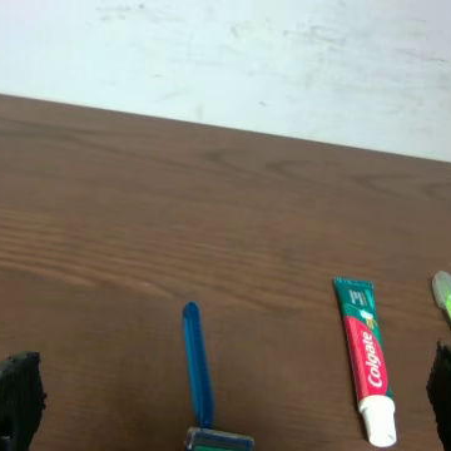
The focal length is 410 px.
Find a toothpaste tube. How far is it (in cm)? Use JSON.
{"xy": [355, 290], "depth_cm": 34.0}
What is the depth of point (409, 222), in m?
0.459
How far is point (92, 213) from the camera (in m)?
0.392
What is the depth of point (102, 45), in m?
0.536
